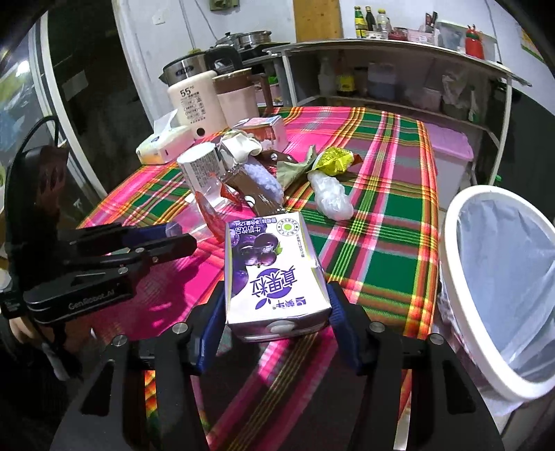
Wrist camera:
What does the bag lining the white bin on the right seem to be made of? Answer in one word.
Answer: Plastic
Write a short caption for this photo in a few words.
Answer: Gripper at a cluttered dining table
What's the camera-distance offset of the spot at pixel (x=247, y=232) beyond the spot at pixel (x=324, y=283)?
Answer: roughly 2.5 cm
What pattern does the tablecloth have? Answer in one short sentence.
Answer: It has a multicoloured pattern of crossing stripes, with pink, green, black and yellow.
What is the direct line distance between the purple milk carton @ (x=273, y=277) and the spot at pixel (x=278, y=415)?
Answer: roughly 8.1 cm
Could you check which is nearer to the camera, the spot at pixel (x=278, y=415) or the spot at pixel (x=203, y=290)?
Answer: the spot at pixel (x=278, y=415)
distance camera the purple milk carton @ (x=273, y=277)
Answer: roughly 10.7 cm
